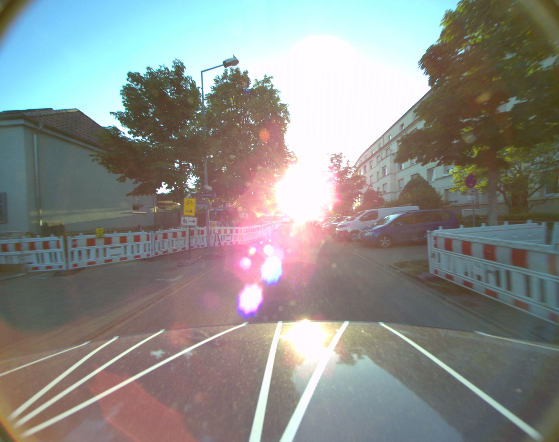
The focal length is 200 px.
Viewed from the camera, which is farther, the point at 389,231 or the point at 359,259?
the point at 389,231

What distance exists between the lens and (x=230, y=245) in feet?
36.1

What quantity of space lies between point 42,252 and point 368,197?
32.9 meters

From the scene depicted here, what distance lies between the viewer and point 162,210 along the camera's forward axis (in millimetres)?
18947

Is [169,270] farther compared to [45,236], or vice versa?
[45,236]

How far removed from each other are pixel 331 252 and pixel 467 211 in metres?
14.7

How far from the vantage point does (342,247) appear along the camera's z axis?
10.4 m

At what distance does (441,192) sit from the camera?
17.4 metres

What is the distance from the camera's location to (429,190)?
705 inches

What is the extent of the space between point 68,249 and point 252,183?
13.7 metres

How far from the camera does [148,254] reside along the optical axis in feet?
29.4

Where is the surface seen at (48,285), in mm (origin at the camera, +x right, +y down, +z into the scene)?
(-6169, 1657, 5216)

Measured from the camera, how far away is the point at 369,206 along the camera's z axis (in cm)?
3125

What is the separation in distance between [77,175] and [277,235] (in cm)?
1396

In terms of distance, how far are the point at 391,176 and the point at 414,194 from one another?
14870mm

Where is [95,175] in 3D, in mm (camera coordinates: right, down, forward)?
(-11092, -2859, 11750)

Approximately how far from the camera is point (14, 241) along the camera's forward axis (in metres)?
6.68

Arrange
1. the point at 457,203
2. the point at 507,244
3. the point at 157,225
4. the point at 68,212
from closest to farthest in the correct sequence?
the point at 507,244 → the point at 68,212 → the point at 157,225 → the point at 457,203

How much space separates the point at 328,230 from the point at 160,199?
15810 millimetres

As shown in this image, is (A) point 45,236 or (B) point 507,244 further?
(A) point 45,236

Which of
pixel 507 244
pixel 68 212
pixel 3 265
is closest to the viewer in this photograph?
pixel 507 244

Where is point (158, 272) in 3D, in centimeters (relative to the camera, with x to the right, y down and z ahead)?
(-397, 161, 638)

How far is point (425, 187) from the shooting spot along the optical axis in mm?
18785
